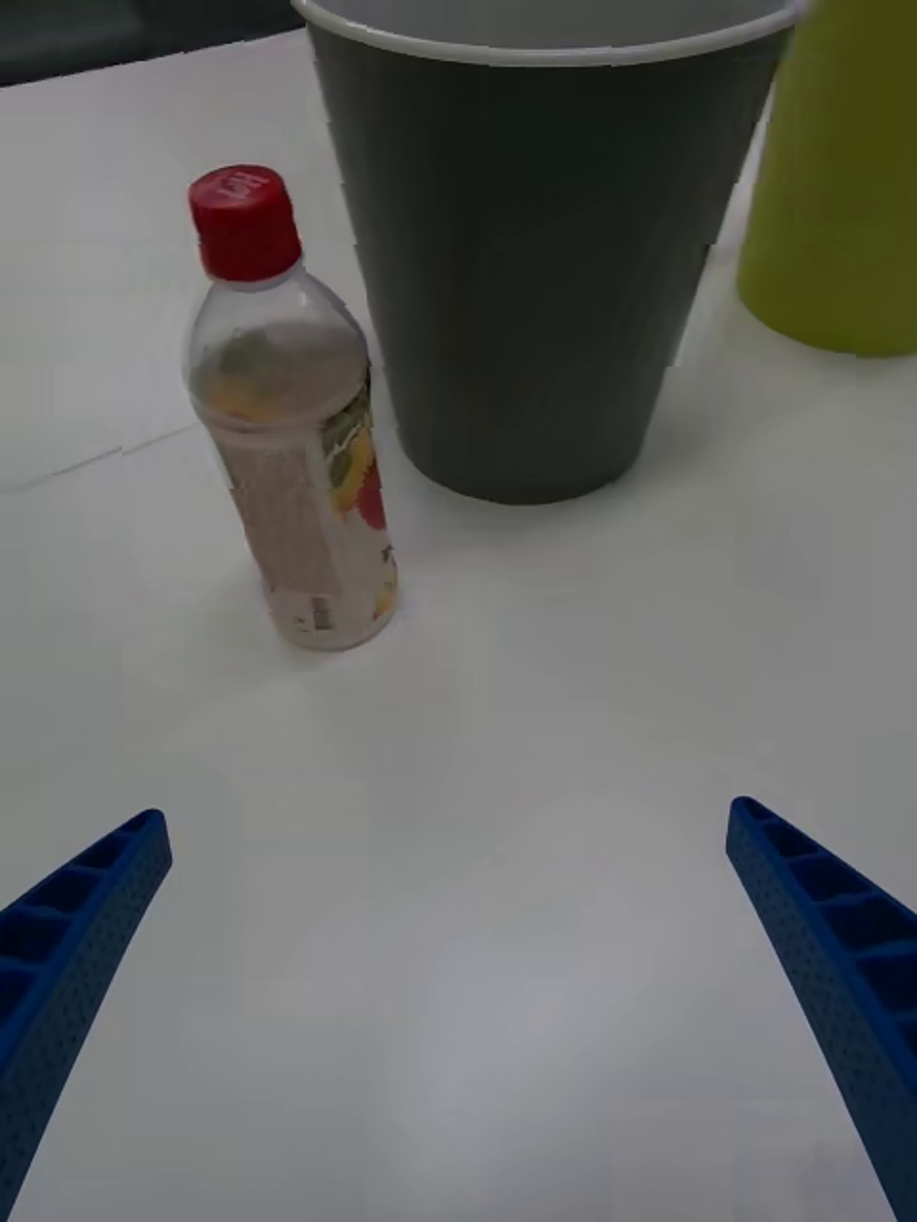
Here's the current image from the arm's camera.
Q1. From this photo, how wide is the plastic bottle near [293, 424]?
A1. The estimated width of the plastic bottle near [293, 424] is 6 cm.

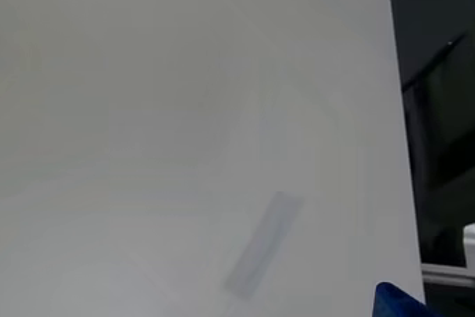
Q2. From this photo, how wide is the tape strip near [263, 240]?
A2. The estimated width of the tape strip near [263, 240] is 2 cm.

